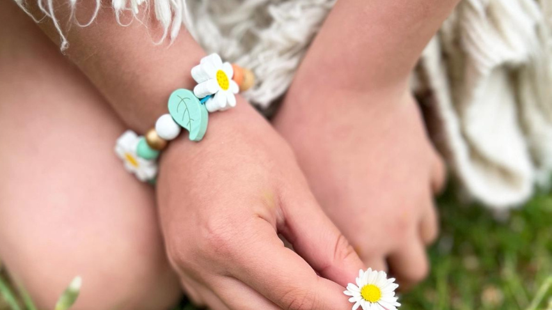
How far back from the lens is the beaded bracelet near 184,114? Measure in inches. -> 13.0
distance from camera to the white flower bead near 215,84? Measure in inches. -> 12.9
Which of the spot at pixel 23,264 or the green leaf bead near 189,112 is the shorter distance from the camera? -> green leaf bead near 189,112
Is the spot at pixel 376,209 nearer than 10 inches to the camera or not? -> no
